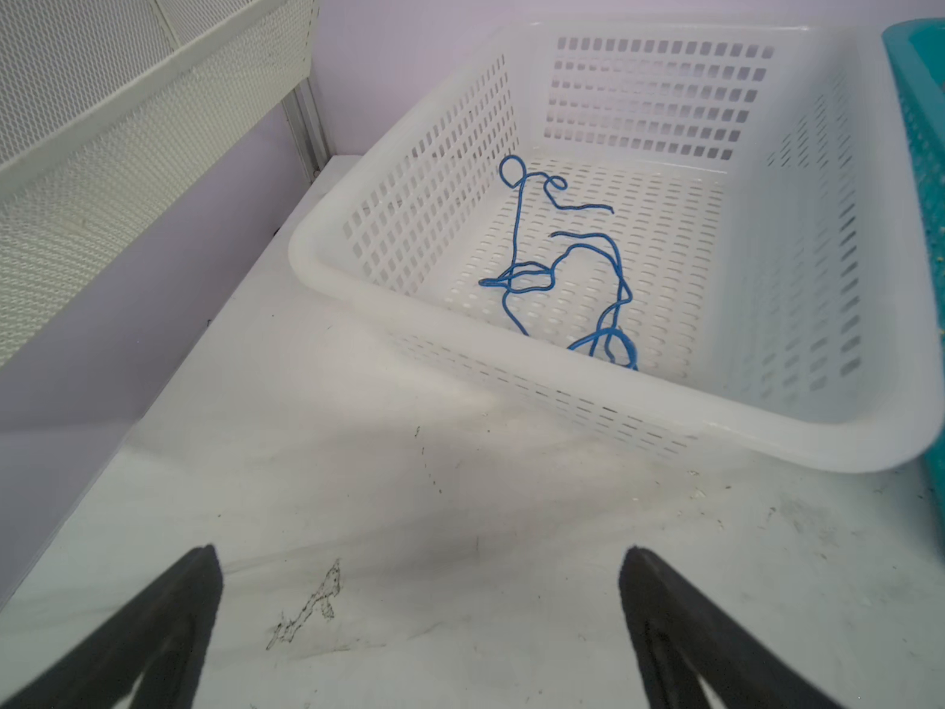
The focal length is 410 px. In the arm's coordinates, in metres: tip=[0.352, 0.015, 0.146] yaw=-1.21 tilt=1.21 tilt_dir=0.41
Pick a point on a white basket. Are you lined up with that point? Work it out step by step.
White basket: at (731, 131)
Going straight down, the gripper lands at: (457, 659)
Offset right in the image ≈ 0.255 m
Offset up in the image ≈ 0.318 m
Image right, in the arm's axes = (cos(yaw), sin(yaw)) = (cos(-1.21), sin(-1.21)) = (0.353, -0.936)
Image up, in the arm's axes = (-sin(yaw), cos(yaw)) = (0.936, 0.353)
Move = offset right × image right + offset up × image up = 0.255 × (0.353, -0.936) + 0.318 × (0.936, 0.353) = (0.388, -0.126) m
Goal = tip + move = (0.352, 0.015) + (0.388, -0.126) = (0.740, -0.111) m
Distance to move = √(0.388² + (-0.126)²) = 0.408 m
Lined up (within 0.02 m)? 0.408 ≥ 0.02, so no
